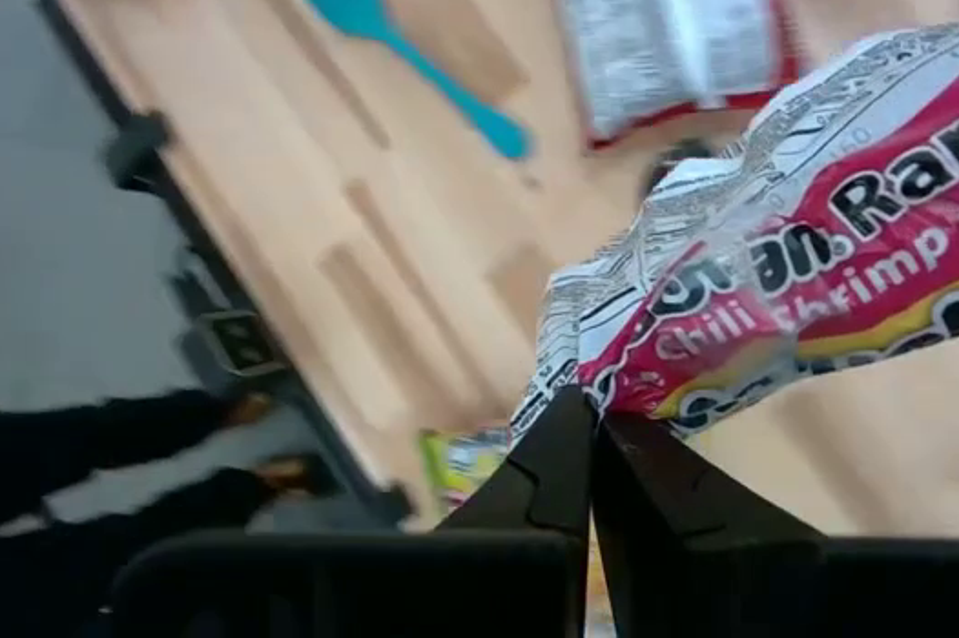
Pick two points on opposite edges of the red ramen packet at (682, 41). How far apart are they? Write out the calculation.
True size ≈ 10.1 cm
Endpoints: (577, 65), (785, 18)
Apparent size = √((785 − 577)² + (65 − 18)²) = 213 px
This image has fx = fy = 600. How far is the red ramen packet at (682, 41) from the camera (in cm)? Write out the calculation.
Depth = focal length × true size / apparent size = 600 × 10.1 / 213 = 28.5 cm
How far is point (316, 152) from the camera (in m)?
0.381
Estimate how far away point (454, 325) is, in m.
0.364
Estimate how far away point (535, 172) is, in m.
0.345
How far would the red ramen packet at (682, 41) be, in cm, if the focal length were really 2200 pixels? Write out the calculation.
Depth = focal length × true size / apparent size = 2200 × 10.1 / 213 = 104.3 cm
